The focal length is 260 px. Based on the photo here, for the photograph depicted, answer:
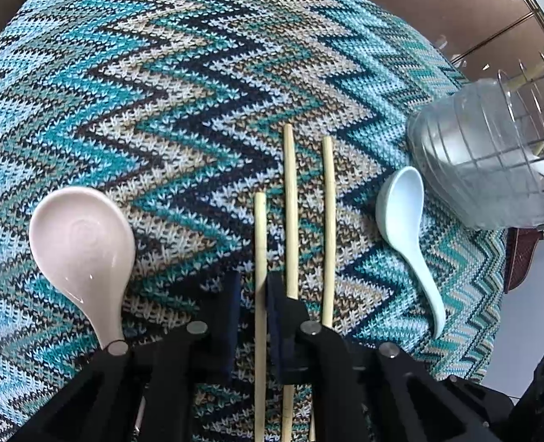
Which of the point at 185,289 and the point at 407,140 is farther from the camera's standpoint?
the point at 407,140

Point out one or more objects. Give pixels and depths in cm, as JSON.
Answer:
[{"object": "zigzag-knit teal tablecloth", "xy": [173, 95], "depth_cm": 11.7}]

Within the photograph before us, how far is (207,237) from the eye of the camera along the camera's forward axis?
11.7 centimetres

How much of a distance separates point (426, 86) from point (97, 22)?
290 mm

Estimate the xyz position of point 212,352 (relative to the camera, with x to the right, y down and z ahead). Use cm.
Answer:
(-1.8, 4.2, 7.2)

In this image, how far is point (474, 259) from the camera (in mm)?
201

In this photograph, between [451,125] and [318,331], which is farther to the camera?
[451,125]

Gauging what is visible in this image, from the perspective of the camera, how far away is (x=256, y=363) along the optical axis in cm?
11.7

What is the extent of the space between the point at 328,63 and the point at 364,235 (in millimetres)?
120

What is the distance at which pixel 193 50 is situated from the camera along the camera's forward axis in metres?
0.122

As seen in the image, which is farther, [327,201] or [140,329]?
[327,201]

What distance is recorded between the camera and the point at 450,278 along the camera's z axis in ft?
0.592

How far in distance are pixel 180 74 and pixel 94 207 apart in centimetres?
8.7

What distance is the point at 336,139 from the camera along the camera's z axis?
0.488ft

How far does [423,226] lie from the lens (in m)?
0.171

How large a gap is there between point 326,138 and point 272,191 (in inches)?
1.89

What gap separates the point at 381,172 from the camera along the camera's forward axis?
16.0cm

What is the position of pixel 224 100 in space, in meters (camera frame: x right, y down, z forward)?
(-0.025, -0.065, 0.126)
